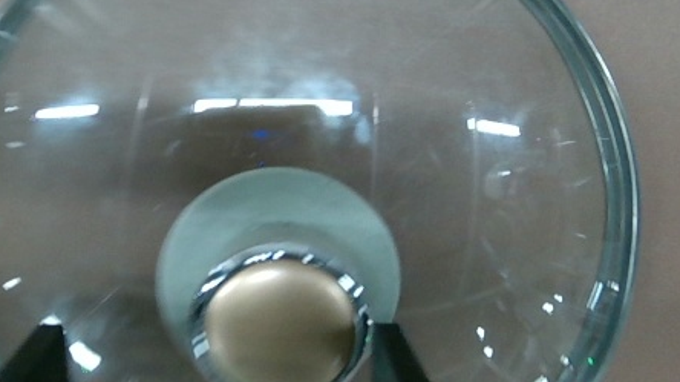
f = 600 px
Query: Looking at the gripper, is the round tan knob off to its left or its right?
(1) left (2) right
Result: 2
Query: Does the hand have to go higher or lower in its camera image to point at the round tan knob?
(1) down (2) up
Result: 2
